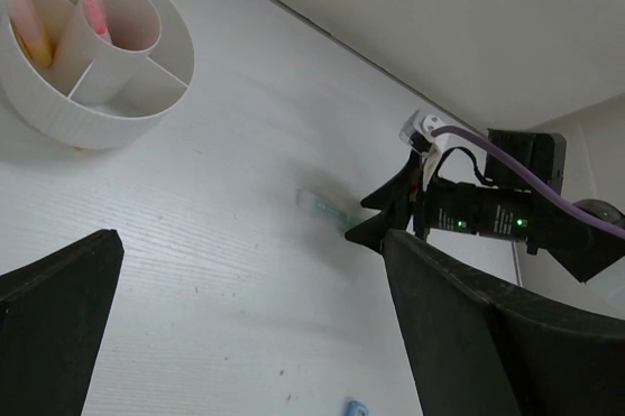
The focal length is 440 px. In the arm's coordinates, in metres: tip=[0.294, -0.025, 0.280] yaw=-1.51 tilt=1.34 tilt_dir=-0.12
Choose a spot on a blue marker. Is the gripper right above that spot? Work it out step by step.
Blue marker: at (357, 413)
Spot straight below the gripper: (62, 315)
Error right in the image ≈ 0.328 m
Error up in the image ≈ -0.088 m
Image right, in the arm's axes = (cos(yaw), sin(yaw)) = (cos(-1.51), sin(-1.51)) = (0.061, -0.998)
Image up, in the arm's axes = (-sin(yaw), cos(yaw)) = (0.998, 0.061)
Move = error right · image right + error up · image up = 0.328 · (0.061, -0.998) + (-0.088) · (0.998, 0.061) = (-0.068, -0.333) m
Target = tip + move = (0.294, -0.025) + (-0.068, -0.333) = (0.226, -0.358) m
Length of the move = √((-0.068)² + (-0.333)²) = 0.340 m
Lined up (within 0.02 m)? 0.340 ≥ 0.02, so no
